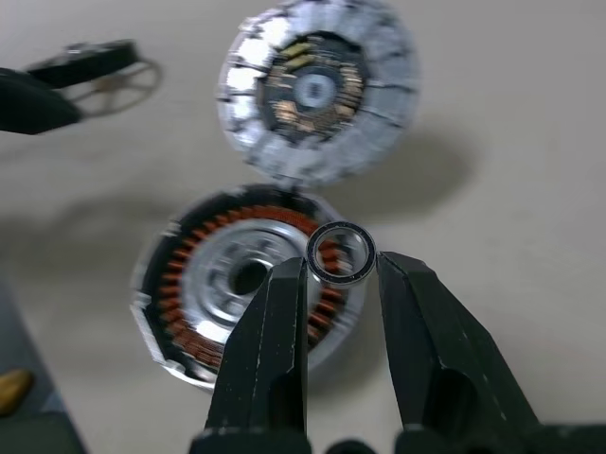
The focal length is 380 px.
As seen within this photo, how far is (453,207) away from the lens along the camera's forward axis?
183 millimetres

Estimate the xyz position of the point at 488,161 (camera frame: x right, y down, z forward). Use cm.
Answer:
(9.9, -3.6, 19.6)

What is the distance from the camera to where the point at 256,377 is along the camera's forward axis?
6.1cm

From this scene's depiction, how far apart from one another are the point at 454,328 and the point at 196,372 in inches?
3.94

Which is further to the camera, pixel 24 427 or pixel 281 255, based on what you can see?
pixel 24 427

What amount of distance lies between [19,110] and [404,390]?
0.18m

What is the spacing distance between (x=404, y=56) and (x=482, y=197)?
0.08 meters

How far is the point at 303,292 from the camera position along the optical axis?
3.22 inches

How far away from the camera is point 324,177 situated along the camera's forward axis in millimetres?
167

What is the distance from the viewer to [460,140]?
20.6cm

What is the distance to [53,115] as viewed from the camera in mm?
159

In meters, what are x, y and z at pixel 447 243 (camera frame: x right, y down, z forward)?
(0.068, 0.006, 0.173)

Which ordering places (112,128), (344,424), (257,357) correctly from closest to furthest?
1. (257,357)
2. (344,424)
3. (112,128)

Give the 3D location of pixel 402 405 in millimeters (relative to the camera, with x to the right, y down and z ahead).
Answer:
(21, 37, 77)

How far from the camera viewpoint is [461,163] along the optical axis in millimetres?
198

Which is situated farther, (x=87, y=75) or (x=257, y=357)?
(x=87, y=75)

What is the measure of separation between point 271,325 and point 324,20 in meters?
0.14

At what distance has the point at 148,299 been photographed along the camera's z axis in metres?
0.15

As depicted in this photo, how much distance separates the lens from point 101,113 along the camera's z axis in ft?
0.89

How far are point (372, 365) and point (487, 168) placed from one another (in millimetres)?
119

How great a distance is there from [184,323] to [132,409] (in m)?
0.04

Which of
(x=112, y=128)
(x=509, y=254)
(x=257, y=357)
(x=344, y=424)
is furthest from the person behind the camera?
(x=112, y=128)

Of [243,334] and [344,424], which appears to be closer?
[243,334]
